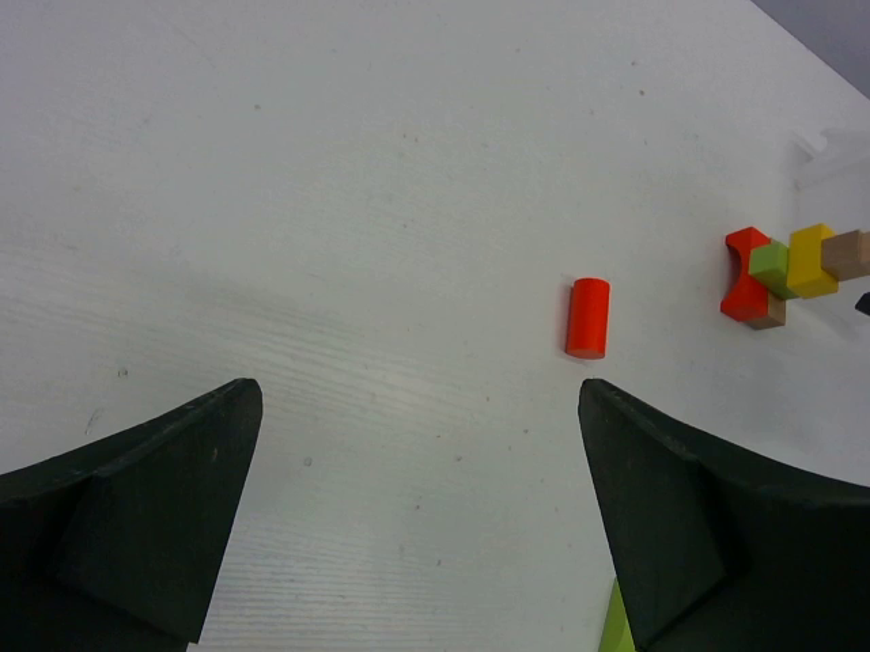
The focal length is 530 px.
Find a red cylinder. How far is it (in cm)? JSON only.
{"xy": [587, 317], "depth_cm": 34.4}
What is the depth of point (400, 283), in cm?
30.3
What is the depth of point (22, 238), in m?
0.220
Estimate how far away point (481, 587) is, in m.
0.291
